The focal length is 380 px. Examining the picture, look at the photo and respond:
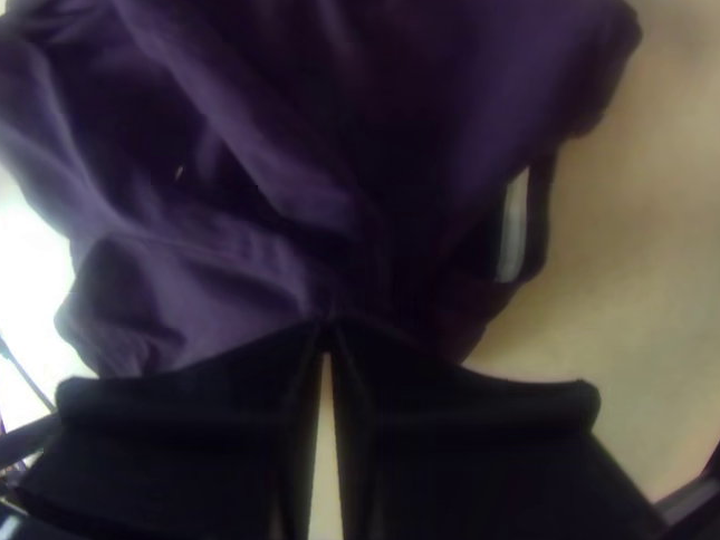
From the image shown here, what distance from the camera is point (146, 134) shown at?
0.505 feet

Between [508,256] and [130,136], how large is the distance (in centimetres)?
18.2

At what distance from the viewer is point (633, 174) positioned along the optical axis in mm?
126

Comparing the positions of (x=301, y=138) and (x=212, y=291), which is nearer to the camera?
(x=301, y=138)

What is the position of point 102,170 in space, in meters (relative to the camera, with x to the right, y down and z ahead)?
(-0.127, -0.047, 0.154)

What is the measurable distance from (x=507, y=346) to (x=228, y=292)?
116 millimetres

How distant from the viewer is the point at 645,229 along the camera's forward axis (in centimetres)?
12.8

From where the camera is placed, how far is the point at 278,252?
0.424 ft

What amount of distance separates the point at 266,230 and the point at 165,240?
1.99 inches

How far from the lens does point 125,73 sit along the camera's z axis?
0.154 meters

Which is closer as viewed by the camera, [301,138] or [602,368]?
[301,138]

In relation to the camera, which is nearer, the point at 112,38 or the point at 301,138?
the point at 301,138

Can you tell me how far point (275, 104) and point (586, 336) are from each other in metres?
0.154

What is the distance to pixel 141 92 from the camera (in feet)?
0.502

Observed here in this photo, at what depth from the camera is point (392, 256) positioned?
12.1 centimetres

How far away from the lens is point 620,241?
0.132 meters

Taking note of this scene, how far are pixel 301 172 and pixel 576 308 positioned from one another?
12.2cm

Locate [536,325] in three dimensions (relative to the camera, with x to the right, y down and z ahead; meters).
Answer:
(0.074, 0.025, 0.148)

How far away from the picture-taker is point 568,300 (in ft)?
0.469

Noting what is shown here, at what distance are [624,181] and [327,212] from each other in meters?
0.121

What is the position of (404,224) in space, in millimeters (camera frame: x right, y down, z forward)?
(14, -14, 121)
